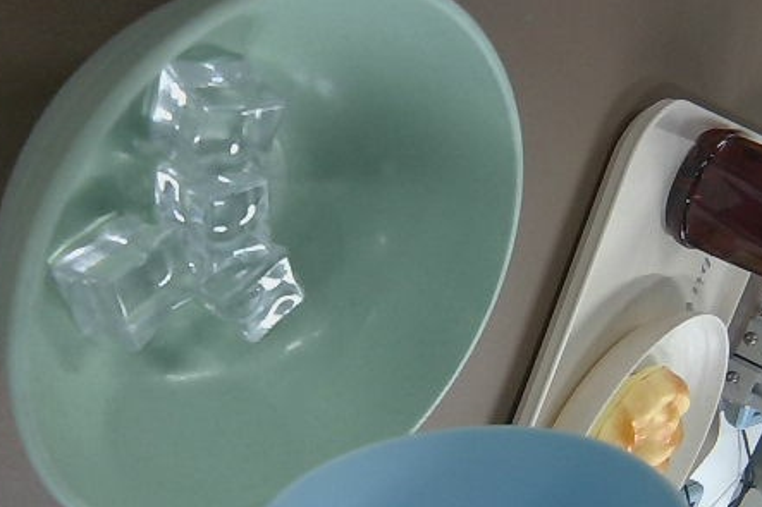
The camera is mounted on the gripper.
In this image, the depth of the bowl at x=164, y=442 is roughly 21cm.
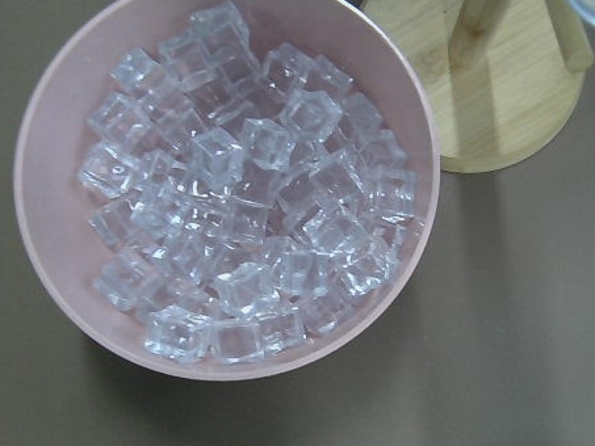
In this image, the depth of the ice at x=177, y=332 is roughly 30cm.
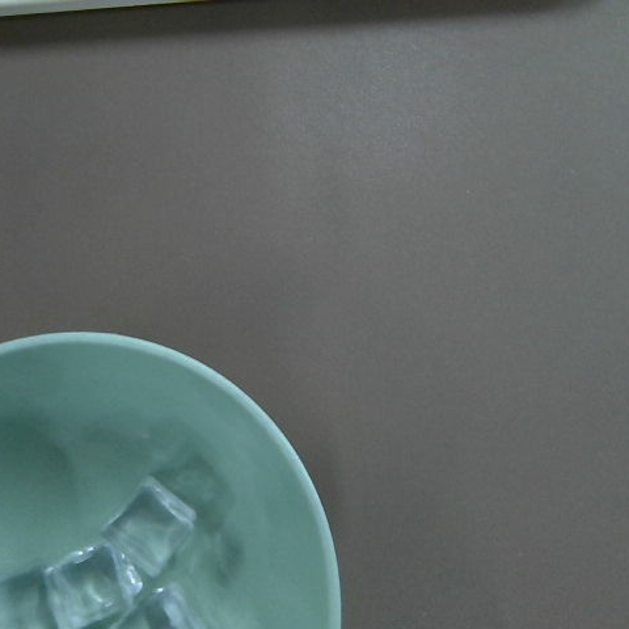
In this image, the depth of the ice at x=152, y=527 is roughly 20cm.
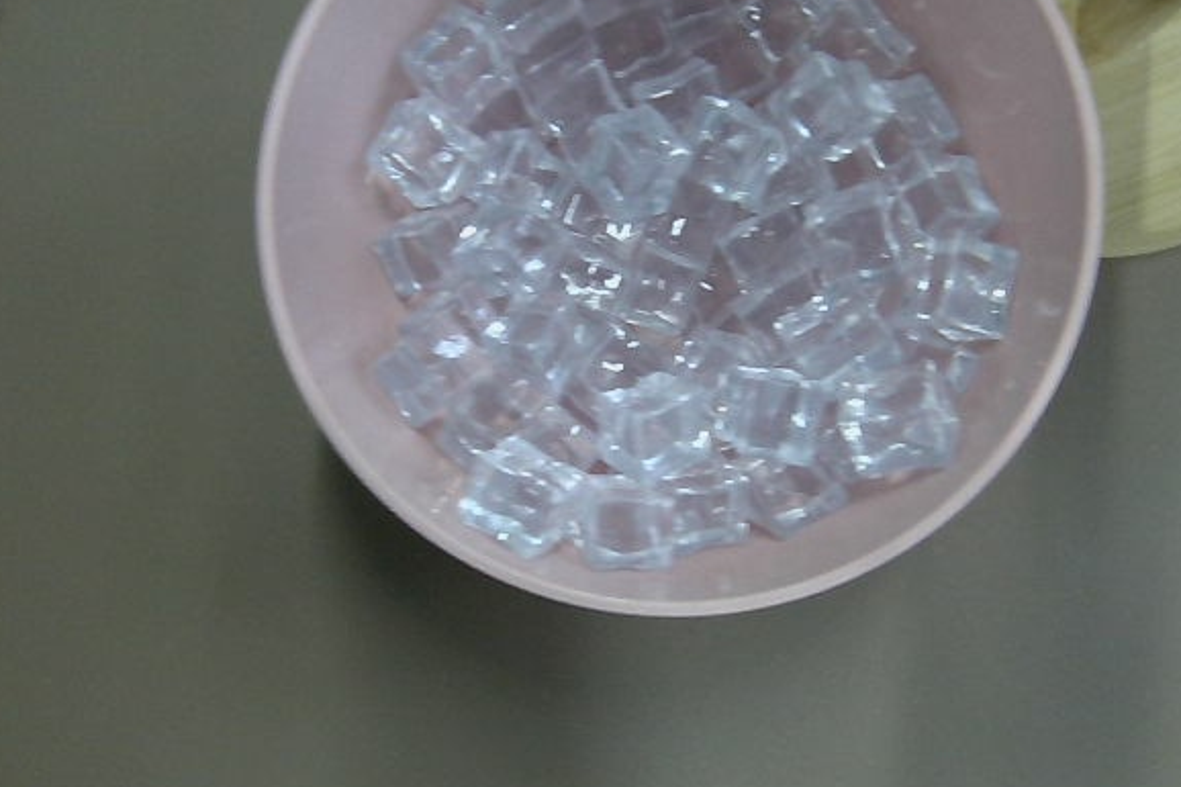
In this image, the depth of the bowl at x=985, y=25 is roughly 24cm.
